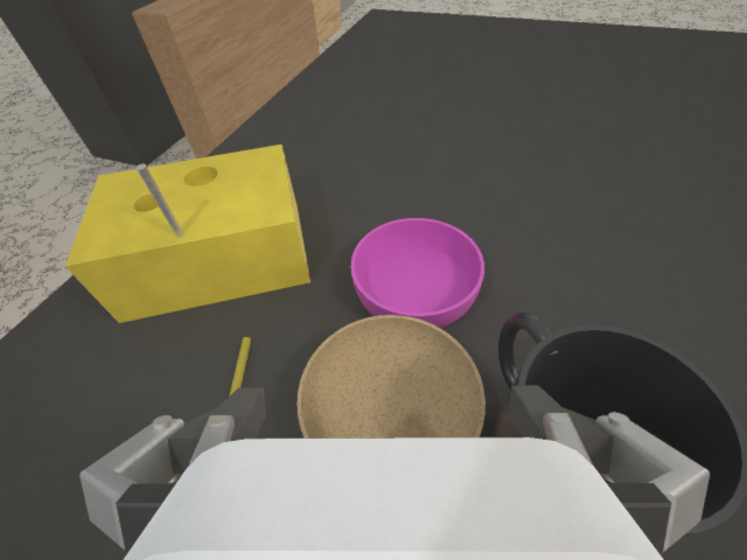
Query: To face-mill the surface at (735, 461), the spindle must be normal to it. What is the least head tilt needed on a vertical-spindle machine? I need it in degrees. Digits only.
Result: 89
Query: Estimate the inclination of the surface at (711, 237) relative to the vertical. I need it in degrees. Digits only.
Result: 90
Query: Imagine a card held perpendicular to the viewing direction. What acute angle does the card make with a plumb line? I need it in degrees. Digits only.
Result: 50
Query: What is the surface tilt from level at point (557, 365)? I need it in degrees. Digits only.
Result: 90
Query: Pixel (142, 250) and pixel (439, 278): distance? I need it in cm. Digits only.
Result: 24.5
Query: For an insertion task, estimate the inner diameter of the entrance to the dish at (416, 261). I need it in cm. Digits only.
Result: 10.7
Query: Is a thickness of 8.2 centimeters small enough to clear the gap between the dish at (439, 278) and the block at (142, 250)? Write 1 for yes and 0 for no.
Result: 0
